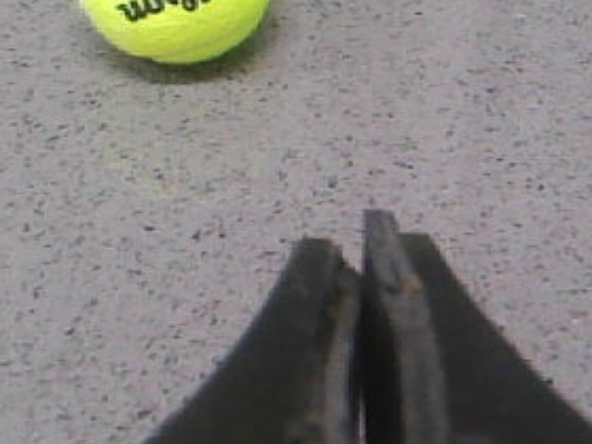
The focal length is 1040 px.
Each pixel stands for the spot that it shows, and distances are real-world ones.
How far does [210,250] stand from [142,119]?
63 millimetres

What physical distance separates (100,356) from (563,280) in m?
0.122

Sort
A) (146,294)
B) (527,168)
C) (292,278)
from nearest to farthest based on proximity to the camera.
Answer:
(292,278), (146,294), (527,168)

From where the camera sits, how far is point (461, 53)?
0.360 metres

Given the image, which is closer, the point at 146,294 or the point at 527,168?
the point at 146,294

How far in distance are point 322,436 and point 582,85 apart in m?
0.290

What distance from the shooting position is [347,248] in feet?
0.956

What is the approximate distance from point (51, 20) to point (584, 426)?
1.068ft

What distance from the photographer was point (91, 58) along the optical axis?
35.5cm

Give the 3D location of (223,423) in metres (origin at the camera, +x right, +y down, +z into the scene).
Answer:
(-0.005, 0.015, 0.081)

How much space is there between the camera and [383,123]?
33.1 centimetres

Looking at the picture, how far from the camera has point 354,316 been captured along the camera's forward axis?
10.6 cm

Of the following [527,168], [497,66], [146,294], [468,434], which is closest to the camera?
[468,434]

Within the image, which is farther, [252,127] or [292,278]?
[252,127]

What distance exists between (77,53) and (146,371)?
0.139 meters

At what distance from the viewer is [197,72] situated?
350 millimetres

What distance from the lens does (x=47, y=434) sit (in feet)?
0.817

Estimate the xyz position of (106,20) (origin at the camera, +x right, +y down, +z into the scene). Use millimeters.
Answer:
(-59, -63, 325)

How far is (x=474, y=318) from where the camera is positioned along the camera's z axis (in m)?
0.096

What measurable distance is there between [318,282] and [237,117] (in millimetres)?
231

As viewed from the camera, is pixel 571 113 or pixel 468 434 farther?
pixel 571 113

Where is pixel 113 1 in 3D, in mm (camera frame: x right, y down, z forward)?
(-56, -68, 318)

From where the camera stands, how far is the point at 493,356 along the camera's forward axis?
8.8 cm
